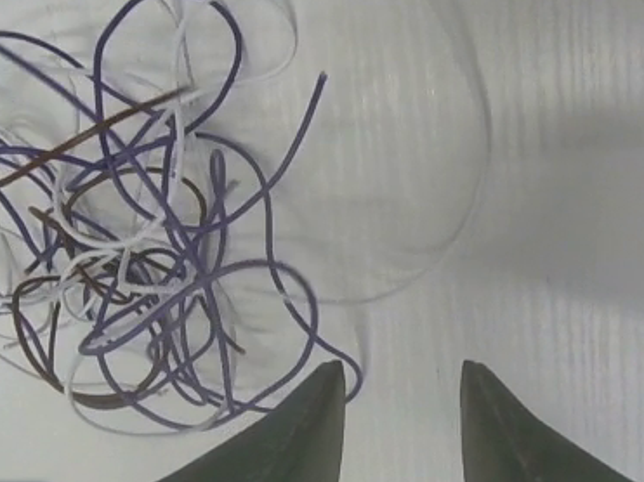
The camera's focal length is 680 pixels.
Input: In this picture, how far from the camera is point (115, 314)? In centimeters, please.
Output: 24.7cm
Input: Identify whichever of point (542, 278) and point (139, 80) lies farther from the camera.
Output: Point (139, 80)
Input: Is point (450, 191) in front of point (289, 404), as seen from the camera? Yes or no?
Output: No
